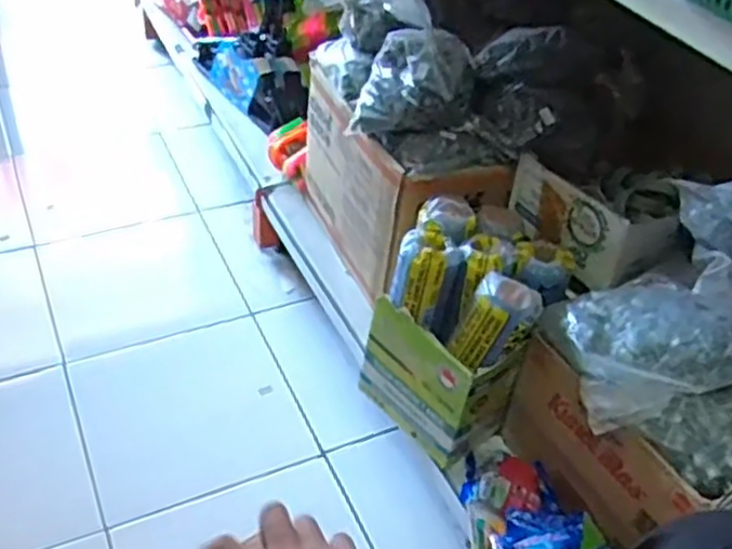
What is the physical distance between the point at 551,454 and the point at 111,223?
89.6 centimetres

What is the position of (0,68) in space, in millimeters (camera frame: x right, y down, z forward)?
(-860, -485, 1803)

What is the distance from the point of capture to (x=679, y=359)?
0.760 meters

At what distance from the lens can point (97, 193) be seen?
1481mm

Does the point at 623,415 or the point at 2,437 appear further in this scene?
the point at 2,437

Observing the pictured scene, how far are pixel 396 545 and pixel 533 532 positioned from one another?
0.242 m

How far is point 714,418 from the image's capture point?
0.746 metres

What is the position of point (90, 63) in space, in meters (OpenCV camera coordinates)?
(-0.707, -0.542, 1.963)

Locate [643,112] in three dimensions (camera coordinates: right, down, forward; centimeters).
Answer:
(36.2, -21.0, 99.7)

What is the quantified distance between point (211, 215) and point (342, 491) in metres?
0.619

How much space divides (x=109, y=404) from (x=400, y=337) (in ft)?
1.560

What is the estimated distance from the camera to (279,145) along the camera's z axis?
130.2 cm

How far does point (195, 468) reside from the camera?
3.427 feet

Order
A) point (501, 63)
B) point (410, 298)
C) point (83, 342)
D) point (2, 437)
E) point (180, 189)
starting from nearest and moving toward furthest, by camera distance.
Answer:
point (410, 298), point (501, 63), point (2, 437), point (83, 342), point (180, 189)

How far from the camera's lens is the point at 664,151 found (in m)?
1.020

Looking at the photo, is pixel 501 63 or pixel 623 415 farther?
pixel 501 63

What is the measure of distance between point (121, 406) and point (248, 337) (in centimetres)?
22.1

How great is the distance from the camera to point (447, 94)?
90.3 centimetres

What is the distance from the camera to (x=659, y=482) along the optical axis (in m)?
0.730

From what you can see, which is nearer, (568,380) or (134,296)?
(568,380)

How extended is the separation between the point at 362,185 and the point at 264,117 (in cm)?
45.5

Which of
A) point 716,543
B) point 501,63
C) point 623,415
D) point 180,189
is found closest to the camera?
point 716,543

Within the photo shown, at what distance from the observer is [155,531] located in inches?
38.24
